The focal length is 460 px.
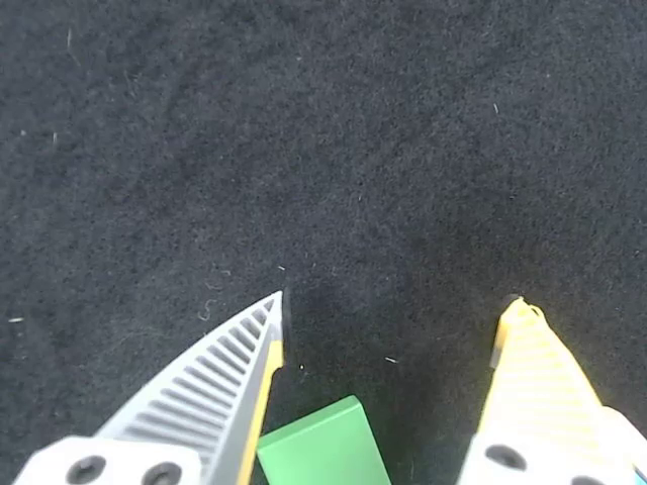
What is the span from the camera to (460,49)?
0.528 ft

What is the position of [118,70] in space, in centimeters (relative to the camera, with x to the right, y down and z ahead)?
(-5.8, -4.9, 13.7)

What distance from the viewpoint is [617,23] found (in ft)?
0.572

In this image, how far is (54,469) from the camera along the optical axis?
6.9 centimetres

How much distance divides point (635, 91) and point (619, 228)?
0.053 metres

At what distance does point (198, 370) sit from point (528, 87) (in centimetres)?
14.8

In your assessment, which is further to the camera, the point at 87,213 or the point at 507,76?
the point at 507,76

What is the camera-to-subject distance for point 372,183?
0.154m

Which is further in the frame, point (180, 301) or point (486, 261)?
point (486, 261)

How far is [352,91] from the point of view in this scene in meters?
0.153

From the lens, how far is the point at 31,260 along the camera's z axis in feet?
0.436

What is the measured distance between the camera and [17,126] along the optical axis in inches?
5.18

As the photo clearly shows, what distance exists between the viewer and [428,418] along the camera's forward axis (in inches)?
6.27

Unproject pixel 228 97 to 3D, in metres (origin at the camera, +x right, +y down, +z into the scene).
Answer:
(-0.026, -0.044, 0.144)

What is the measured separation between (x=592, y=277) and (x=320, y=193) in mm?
109

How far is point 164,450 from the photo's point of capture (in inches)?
2.91

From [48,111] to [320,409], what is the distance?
0.123m

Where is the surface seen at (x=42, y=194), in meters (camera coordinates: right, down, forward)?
(-0.078, -0.012, 0.133)

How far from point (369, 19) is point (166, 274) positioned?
10.6cm

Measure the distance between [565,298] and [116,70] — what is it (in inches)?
6.74
